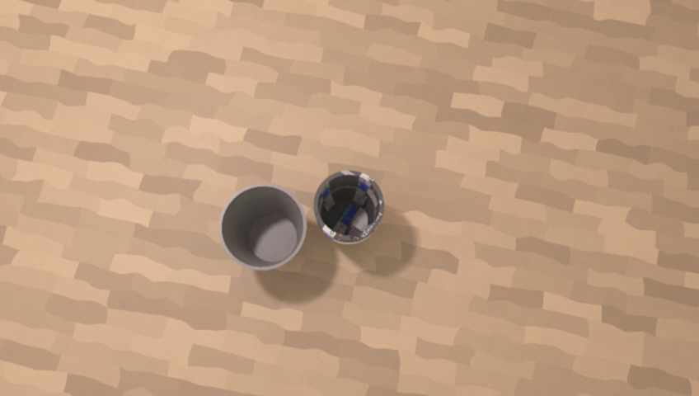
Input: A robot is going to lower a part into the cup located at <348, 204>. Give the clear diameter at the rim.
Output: 61 mm
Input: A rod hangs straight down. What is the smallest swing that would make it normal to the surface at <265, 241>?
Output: 0°
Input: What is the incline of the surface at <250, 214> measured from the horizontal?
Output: 82°
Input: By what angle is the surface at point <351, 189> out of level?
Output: 85°
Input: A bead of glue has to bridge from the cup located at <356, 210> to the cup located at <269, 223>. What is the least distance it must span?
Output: 9 mm
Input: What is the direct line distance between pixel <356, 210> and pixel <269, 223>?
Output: 101 mm
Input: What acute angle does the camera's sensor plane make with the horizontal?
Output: 11°
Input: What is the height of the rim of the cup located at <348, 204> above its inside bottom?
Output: 95 mm
